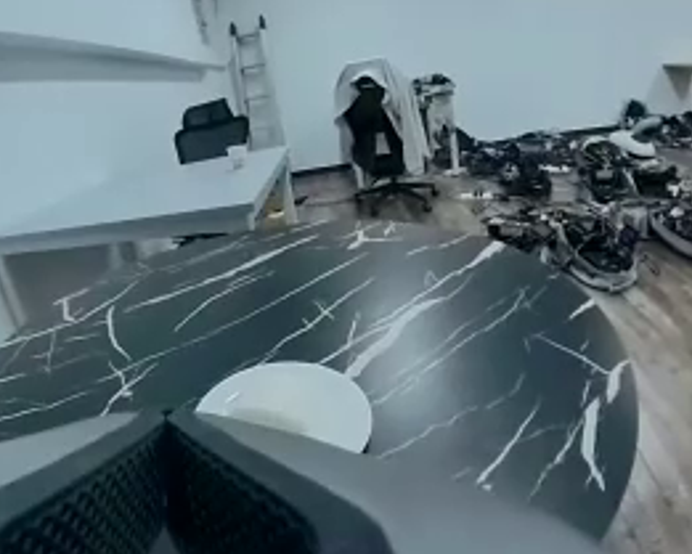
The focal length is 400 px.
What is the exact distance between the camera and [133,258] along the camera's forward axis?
1.967m

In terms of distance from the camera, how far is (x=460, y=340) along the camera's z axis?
459mm

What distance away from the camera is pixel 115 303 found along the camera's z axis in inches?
22.71

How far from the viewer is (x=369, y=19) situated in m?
3.857

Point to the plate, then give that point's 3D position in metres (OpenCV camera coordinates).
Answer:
[292,401], at (-0.044, 0.115, 0.375)

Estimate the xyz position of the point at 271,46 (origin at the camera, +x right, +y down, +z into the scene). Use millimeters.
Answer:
(-661, -2520, 3954)

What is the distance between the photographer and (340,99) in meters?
2.629

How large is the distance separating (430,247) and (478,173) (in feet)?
10.635

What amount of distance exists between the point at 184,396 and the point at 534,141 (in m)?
4.188

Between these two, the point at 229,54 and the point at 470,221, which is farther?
the point at 229,54

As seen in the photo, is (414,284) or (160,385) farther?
(414,284)

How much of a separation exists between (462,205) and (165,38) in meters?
2.468

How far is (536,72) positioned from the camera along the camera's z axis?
4.035 meters

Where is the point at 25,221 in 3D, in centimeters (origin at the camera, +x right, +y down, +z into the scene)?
(-113.1, -17.1, 111.2)

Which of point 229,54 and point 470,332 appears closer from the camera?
point 470,332

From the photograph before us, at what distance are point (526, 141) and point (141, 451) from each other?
4.371 m

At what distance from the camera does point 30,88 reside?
1187mm

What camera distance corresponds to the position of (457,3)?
3.789m
